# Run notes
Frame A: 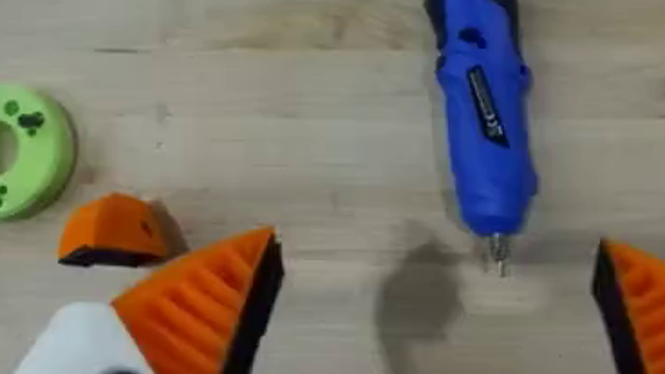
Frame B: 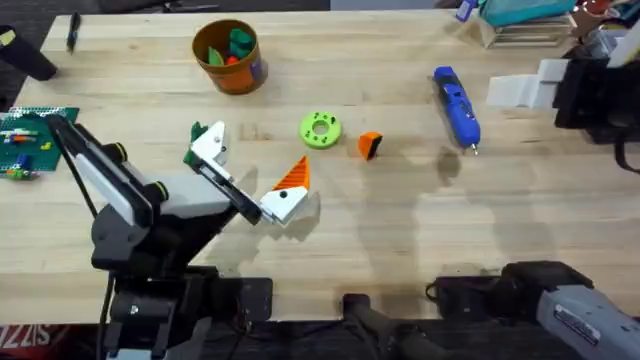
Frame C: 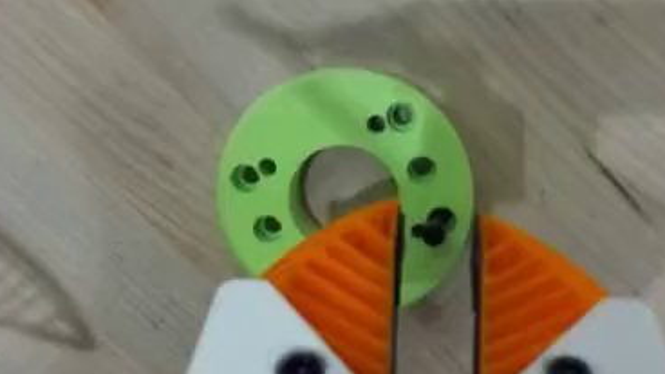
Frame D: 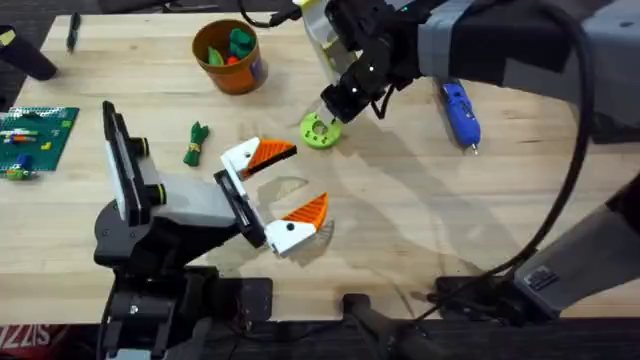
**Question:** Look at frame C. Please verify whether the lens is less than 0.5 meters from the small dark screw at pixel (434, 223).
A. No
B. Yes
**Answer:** B

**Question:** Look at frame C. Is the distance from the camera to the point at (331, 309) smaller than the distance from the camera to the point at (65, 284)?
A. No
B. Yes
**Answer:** B

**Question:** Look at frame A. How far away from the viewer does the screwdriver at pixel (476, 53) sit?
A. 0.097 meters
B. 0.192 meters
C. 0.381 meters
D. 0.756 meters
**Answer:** C

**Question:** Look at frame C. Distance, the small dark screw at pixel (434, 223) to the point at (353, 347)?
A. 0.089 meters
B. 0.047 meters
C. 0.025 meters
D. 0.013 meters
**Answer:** A

